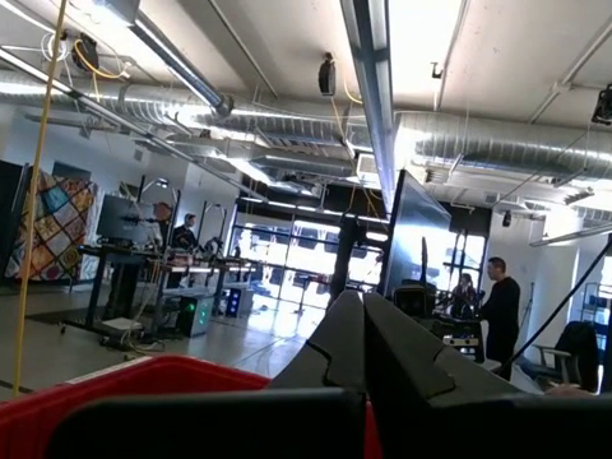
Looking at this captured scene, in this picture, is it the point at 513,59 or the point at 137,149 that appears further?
the point at 137,149

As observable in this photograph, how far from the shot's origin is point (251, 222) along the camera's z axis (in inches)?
220.19

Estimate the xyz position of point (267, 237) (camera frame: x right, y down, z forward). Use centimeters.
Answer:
(-50.7, 11.1, 549.4)

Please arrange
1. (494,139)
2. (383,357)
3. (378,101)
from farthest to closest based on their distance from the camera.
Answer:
(494,139) → (378,101) → (383,357)

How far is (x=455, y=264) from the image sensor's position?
17.360 ft

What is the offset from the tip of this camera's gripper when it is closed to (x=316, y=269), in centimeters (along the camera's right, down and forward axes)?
(12.9, 49.3, 516.5)

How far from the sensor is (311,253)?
5340 mm

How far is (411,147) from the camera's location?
410.5 cm

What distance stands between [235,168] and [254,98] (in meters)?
1.478

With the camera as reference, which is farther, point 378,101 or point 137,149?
point 137,149

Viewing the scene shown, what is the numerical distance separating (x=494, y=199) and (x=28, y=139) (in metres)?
6.148

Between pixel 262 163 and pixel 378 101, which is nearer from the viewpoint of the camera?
pixel 378 101

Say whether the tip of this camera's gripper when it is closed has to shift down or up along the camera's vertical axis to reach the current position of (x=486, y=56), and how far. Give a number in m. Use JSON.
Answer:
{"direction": "up", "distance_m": 1.341}

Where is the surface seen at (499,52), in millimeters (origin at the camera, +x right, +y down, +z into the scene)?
(1451, -1326, 3030)

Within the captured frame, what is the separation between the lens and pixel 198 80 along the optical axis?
389.7cm

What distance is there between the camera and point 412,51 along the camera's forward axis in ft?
10.518

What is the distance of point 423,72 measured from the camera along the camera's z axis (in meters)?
3.440

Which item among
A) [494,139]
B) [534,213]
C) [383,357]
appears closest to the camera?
[383,357]

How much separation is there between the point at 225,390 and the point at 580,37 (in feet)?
10.854

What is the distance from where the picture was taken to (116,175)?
5.700m

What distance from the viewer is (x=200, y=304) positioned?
15.533 ft

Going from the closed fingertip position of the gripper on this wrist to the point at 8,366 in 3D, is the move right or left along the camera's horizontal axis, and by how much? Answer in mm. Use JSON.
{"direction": "left", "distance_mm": 2175}

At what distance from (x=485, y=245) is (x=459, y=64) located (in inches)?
110.57

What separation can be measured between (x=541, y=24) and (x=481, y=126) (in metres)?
1.254

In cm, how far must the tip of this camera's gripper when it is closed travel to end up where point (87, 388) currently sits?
41.4

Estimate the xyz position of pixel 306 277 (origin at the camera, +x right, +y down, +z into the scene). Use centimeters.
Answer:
(1.4, 60.8, 525.3)

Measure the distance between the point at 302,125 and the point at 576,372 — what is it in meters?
3.507
